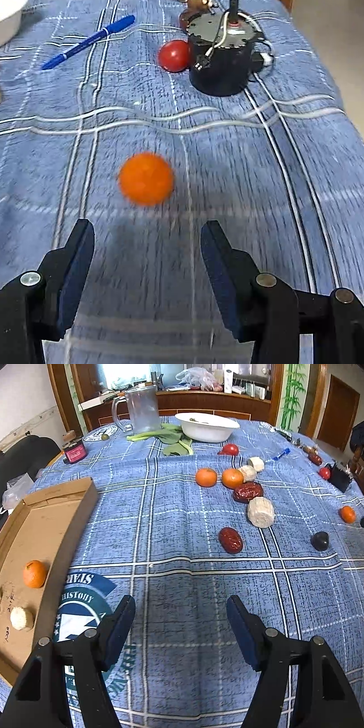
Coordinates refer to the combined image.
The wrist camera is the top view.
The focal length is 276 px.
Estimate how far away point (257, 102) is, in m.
0.212
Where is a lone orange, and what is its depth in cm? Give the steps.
Position in the image: (145, 178)
Opposite edges: (118, 179), (174, 179)
Apparent span = 174 - 118 = 56 px
True span ≈ 3.5 cm
Depth = focal length · true span / apparent span = 276 · 3.5 / 56 = 17.2 cm
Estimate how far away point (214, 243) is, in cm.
9.7
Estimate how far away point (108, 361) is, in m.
0.119
